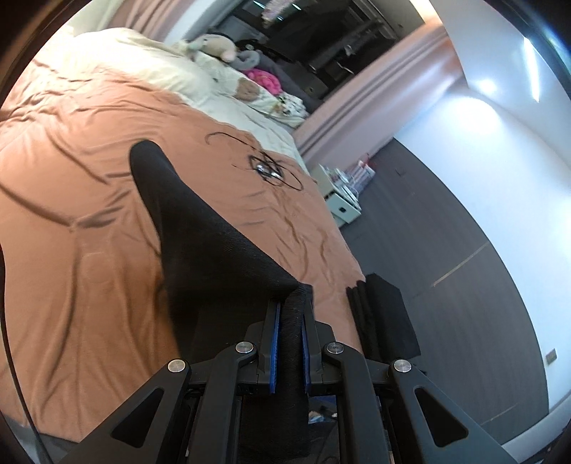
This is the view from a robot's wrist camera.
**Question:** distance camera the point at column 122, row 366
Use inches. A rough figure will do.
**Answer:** 7

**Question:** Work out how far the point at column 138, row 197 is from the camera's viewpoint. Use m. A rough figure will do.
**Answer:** 0.35

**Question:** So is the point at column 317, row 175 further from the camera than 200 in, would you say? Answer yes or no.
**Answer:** No.

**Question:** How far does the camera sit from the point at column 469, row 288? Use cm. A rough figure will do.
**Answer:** 102

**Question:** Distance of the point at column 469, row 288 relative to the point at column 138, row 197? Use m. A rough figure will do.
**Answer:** 1.63

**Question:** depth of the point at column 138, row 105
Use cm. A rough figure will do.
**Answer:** 46

